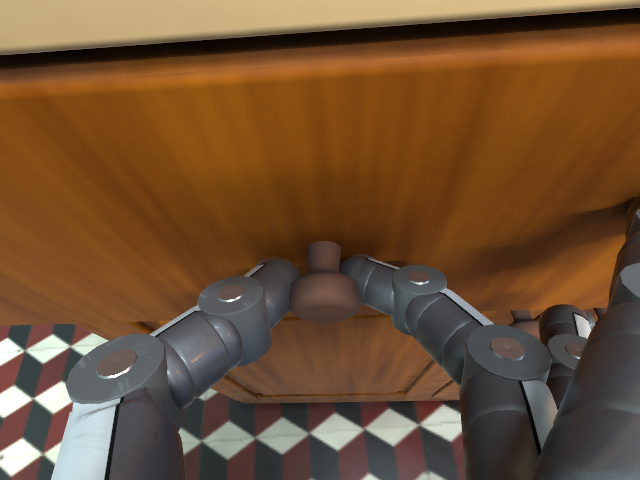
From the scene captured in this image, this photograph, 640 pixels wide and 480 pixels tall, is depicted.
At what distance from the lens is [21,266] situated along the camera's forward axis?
0.14 metres

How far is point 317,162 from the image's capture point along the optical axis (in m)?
0.10

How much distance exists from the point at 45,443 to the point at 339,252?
87.4cm

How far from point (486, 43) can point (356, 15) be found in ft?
0.08

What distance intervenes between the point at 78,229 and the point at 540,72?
0.435 feet

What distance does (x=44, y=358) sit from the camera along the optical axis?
0.80m

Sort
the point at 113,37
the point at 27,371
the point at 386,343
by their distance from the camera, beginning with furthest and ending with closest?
the point at 27,371, the point at 386,343, the point at 113,37

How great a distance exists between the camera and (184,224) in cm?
12.0

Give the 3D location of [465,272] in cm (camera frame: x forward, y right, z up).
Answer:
(15.3, 5.9, -1.3)

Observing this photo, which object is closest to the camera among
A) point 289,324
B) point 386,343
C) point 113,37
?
point 113,37

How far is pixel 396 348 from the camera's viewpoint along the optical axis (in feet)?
1.15

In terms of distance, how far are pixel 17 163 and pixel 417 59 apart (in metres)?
0.10

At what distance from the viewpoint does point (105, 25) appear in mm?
67

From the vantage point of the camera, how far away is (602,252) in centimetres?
13.9

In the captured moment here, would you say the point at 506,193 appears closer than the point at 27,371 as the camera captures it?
Yes

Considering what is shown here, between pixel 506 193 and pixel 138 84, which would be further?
pixel 506 193

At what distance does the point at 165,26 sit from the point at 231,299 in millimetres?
68

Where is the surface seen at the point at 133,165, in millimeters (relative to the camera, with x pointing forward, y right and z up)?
(95, -47, 19)

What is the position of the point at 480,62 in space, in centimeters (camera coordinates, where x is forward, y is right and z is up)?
(7.1, 3.0, 3.3)

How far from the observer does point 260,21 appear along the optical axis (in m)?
0.07

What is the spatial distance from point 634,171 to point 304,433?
71.0cm

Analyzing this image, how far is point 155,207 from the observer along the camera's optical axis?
11.1 centimetres

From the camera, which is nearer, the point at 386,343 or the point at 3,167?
the point at 3,167
